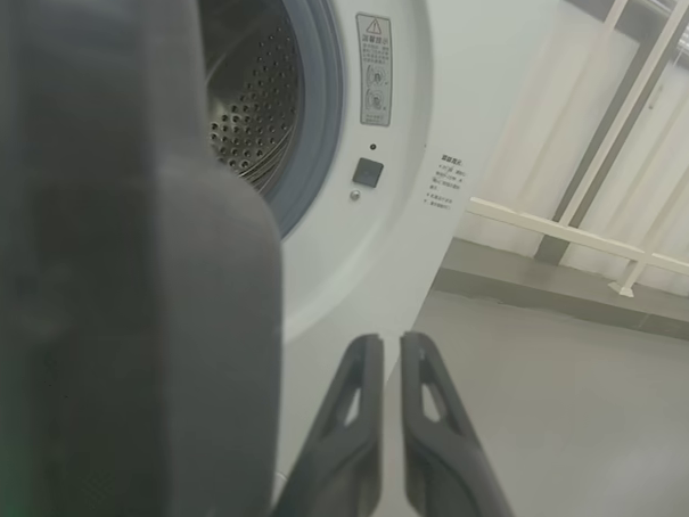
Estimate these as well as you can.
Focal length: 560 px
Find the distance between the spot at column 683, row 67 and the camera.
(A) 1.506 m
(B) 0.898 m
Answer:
(A) 1.506 m
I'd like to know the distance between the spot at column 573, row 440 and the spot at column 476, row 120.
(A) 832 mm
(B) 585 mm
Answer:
(A) 832 mm
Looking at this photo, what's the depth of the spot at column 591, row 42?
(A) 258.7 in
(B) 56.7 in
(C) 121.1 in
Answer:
(B) 56.7 in
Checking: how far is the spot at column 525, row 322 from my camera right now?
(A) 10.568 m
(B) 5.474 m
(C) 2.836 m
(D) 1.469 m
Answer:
(D) 1.469 m
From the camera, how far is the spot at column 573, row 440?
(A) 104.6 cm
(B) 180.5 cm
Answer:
(A) 104.6 cm
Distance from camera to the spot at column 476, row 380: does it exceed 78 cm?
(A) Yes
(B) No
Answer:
(A) Yes
